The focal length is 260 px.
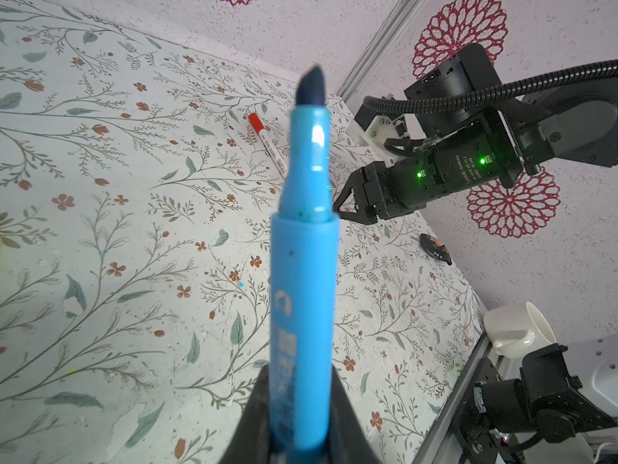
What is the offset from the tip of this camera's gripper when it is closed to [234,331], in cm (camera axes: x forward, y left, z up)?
(17.4, 7.4, -4.6)

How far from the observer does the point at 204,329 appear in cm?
25.3

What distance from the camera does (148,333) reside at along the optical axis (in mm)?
225

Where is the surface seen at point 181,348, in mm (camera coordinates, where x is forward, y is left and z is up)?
(234, 117, -99)

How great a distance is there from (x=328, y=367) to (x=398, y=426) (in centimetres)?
34.4

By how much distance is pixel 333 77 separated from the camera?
0.797 m

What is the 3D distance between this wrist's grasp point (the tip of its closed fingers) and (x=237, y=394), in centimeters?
18.4

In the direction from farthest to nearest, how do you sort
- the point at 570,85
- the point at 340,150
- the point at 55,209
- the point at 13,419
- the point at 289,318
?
the point at 340,150 → the point at 55,209 → the point at 570,85 → the point at 13,419 → the point at 289,318

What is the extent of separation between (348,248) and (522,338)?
37.9 centimetres

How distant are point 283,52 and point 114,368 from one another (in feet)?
2.290

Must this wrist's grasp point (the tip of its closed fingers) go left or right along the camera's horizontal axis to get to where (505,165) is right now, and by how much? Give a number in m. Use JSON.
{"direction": "right", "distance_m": 0.181}

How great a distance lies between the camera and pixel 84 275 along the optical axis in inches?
8.60

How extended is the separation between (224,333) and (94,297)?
4.54 inches

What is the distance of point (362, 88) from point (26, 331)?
90.3 centimetres

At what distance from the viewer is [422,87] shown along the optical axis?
0.245 m

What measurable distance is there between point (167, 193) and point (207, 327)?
0.155 metres

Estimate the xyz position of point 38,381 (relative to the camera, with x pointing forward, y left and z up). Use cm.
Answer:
(17.3, 18.7, -9.7)

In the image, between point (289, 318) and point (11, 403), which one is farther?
point (11, 403)

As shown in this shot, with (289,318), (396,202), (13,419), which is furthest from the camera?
(396,202)

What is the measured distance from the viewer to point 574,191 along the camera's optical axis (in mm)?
547

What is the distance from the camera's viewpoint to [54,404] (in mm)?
172

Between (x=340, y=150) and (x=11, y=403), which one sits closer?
(x=11, y=403)

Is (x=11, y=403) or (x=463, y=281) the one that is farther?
(x=463, y=281)

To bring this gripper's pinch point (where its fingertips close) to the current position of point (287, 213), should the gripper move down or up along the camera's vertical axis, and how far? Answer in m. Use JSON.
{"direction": "up", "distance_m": 0.054}

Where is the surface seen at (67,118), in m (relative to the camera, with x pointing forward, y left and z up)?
(0.279, 0.271, 0.119)

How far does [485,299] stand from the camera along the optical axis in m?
0.678

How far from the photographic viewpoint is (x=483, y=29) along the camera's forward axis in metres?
0.610
